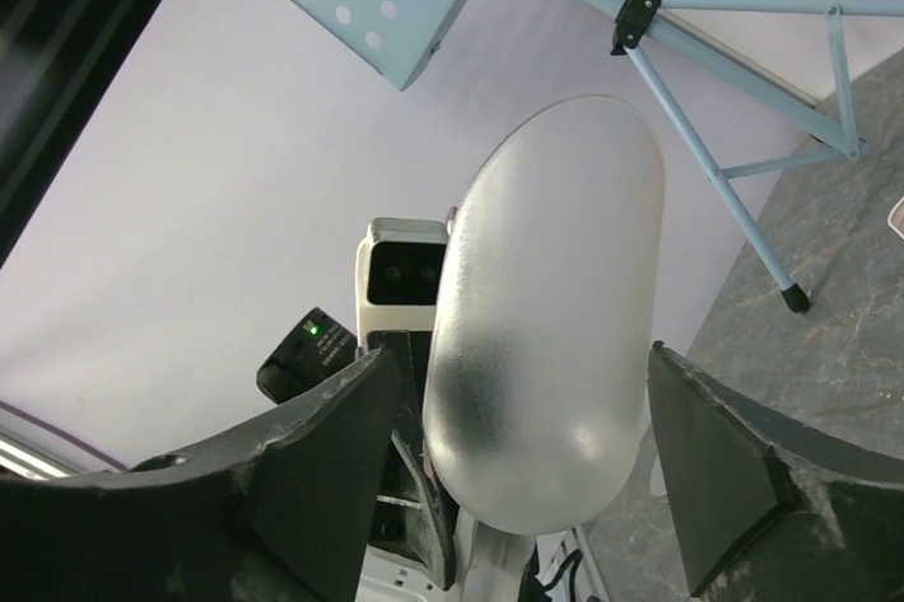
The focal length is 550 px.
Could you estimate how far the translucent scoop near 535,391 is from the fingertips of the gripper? 1.2 centimeters
